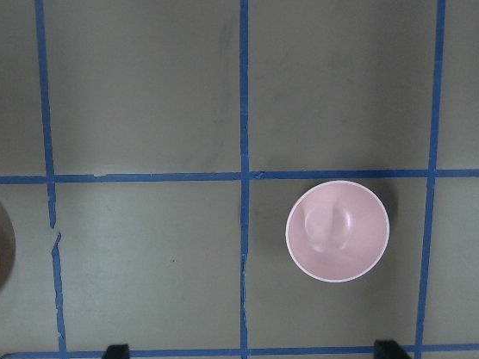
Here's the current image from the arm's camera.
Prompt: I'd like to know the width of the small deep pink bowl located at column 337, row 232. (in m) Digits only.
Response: 0.118

